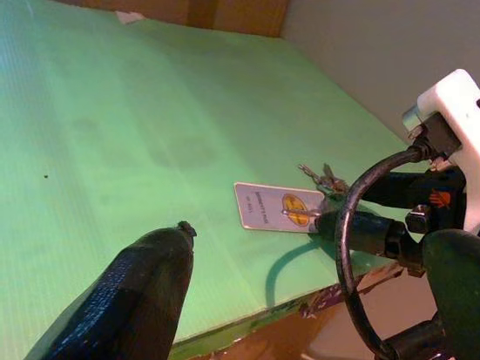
1. real length of the tag near (270,208) (metres)?
Estimated 0.075 metres.
